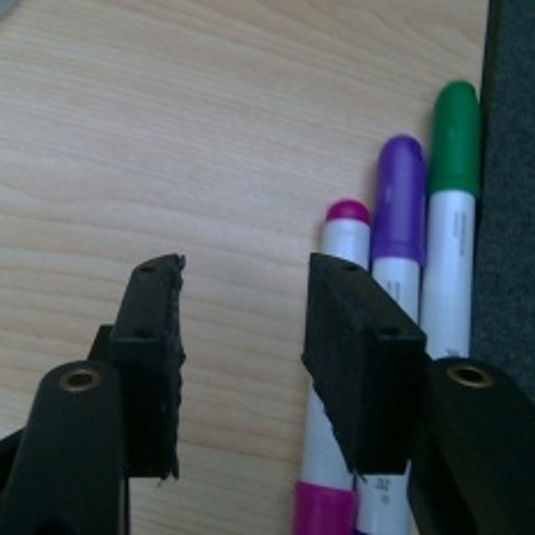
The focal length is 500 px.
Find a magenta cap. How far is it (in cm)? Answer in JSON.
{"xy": [324, 510], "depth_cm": 13.8}
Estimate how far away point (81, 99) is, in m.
0.193
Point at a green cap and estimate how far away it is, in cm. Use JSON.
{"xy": [458, 125], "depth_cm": 17.4}
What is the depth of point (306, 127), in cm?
18.9
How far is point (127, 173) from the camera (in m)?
0.184
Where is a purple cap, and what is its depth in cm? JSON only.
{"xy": [396, 237], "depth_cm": 16.0}
